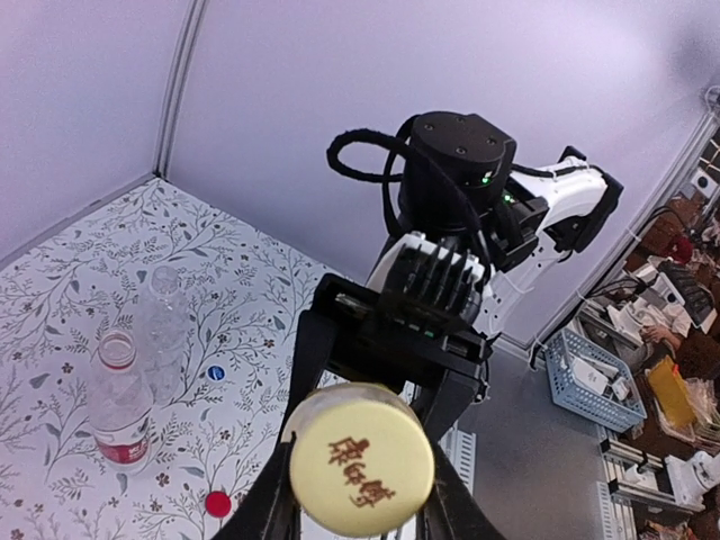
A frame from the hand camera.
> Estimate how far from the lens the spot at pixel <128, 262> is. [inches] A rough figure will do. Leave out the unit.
23
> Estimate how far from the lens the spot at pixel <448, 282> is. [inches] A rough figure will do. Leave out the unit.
5
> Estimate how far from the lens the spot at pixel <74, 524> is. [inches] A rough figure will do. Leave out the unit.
11
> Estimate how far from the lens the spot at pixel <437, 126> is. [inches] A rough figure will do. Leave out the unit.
8
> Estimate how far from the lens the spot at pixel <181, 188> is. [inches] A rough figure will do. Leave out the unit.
35
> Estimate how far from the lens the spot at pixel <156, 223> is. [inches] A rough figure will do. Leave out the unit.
27
